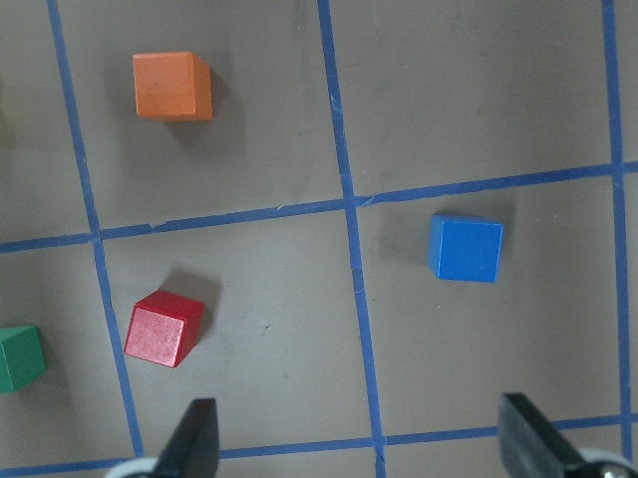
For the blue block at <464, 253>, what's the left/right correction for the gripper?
right 10.2 cm
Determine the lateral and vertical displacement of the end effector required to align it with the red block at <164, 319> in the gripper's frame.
left 14.8 cm; down 3.8 cm
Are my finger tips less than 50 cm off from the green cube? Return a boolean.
true
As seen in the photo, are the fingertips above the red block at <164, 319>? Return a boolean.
false
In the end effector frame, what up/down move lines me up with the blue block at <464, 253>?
up 2.3 cm
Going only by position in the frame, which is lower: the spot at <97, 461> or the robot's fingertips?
the spot at <97, 461>
